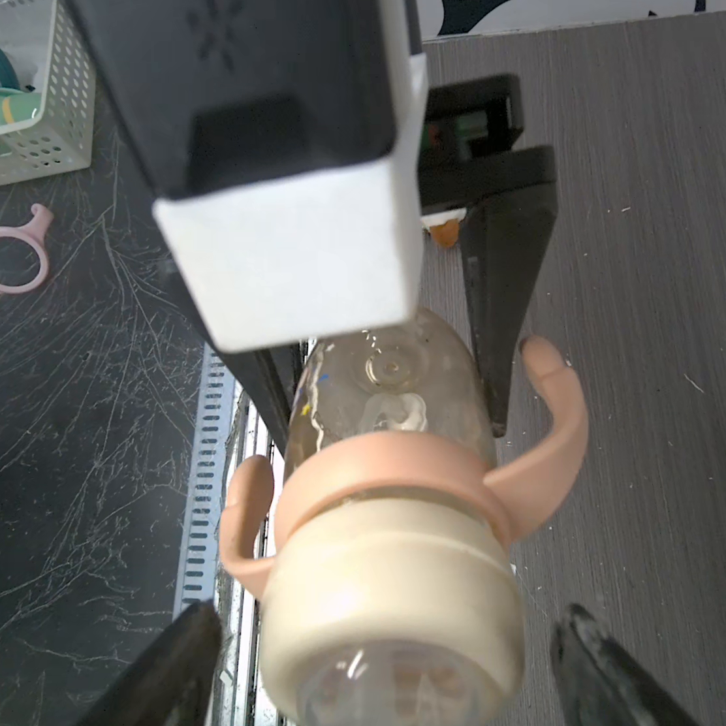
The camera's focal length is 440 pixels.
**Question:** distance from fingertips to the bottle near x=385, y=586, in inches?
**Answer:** 0.8

